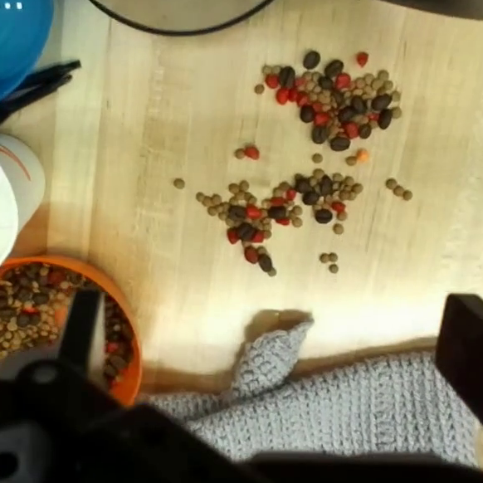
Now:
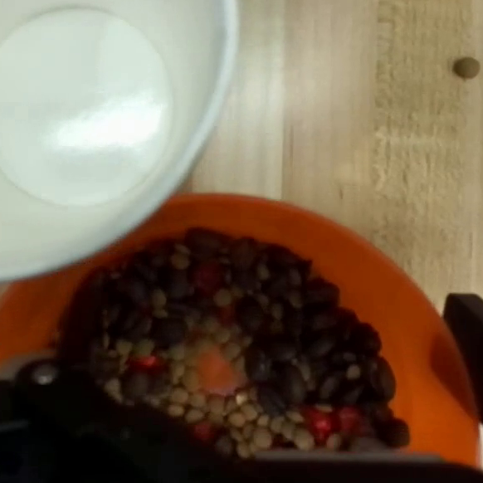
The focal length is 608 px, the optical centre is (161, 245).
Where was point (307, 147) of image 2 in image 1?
[103, 211]
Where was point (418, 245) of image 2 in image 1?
[151, 262]
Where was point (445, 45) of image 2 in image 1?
[170, 171]
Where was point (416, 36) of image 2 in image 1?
[157, 166]
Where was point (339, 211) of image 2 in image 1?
[115, 242]
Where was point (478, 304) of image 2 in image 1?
on the gripper
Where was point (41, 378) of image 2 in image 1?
on the gripper
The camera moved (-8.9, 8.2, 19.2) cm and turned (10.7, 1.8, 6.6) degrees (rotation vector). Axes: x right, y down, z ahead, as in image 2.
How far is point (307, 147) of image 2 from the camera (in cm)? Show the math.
Same point in image 1: (103, 211)
Lens distortion: small
With the camera's turn undone = (103, 211) rotated by (-10.7, -1.8, -6.6) degrees = (86, 333)
Parallax in x = 86 - 307 = -221 px
Pixels from centre = 86 - 161 = -75 px
Depth = (focal length · move right - pixels from centre · move ahead) / parallax = (608 · (-8.9) - (-75) · 19.2) / (-221) = (-5411.2 - (-1440)) / (-221) = -3971.2 / (-221) = 18.0 cm
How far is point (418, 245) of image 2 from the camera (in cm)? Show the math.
Same point in image 1: (151, 262)
Lens distortion: small
With the camera's turn undone = (151, 262) rotated by (-10.7, -1.8, -6.6) degrees = (140, 380)
Parallax in x = 140 - 418 = -278 px
Pixels from centre = 140 - 161 = -21 px
Depth = (focal length · move right - pixels from centre · move ahead) / parallax = (608 · (-8.9) - (-21) · 19.2) / (-278) = (-5411.2 - (-403.2)) / (-278) = -5008 / (-278) = 18.0 cm
